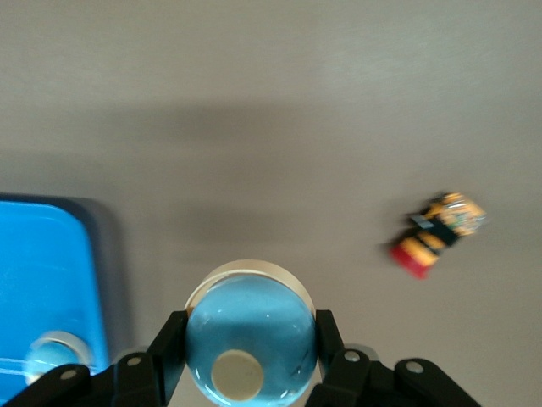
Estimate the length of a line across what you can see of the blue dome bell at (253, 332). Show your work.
Real size: about 5.4 cm
Opposite edges: (185, 334), (315, 332)
Size in pixels = sqrt((315 - 185)^2 + (334 - 332)^2) = 130 px
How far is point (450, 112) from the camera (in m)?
0.268
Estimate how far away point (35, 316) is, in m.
0.373
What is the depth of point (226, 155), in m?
0.297
